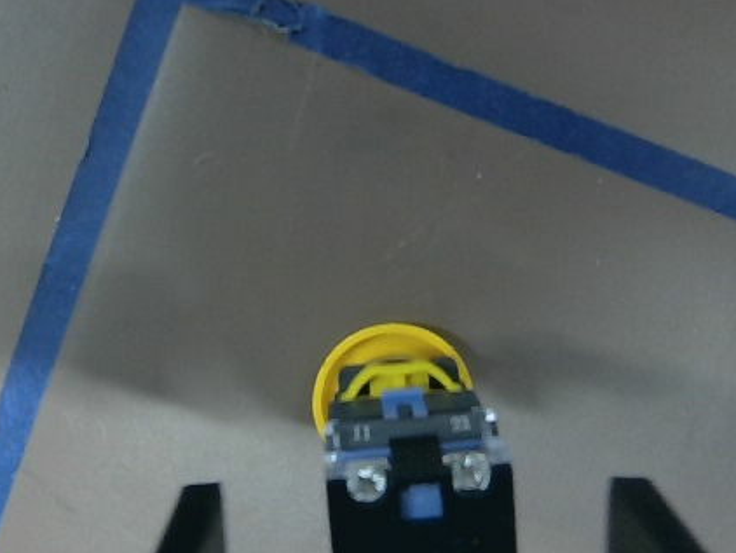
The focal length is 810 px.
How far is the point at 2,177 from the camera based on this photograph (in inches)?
7.41

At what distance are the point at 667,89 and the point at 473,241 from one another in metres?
0.06

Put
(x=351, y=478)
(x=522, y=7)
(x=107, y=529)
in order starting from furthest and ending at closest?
(x=107, y=529) > (x=522, y=7) > (x=351, y=478)

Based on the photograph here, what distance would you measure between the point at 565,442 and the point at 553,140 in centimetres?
7.6

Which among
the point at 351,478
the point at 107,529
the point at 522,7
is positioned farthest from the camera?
the point at 107,529

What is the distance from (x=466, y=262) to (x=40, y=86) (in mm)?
109

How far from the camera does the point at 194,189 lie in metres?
0.19

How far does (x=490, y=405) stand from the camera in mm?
206

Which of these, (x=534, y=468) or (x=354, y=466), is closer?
(x=354, y=466)

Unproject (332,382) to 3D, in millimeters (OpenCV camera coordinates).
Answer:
(-9, 26, 201)

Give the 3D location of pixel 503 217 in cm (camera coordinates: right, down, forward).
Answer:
(3.3, -1.4, 19.6)

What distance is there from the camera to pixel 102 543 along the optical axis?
0.683 feet

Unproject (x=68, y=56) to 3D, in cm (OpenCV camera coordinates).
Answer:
(-6.9, -5.1, 18.3)

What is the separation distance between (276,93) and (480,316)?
2.89 inches

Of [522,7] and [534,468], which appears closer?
[522,7]

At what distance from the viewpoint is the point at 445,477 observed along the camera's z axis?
12.9cm

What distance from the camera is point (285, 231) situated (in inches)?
7.64

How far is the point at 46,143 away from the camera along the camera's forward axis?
18.7 centimetres

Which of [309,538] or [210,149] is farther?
[309,538]

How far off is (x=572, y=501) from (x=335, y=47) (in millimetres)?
129

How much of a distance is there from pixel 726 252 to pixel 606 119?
0.04 meters

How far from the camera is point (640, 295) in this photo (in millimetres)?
202

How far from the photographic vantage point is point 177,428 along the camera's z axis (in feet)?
0.67
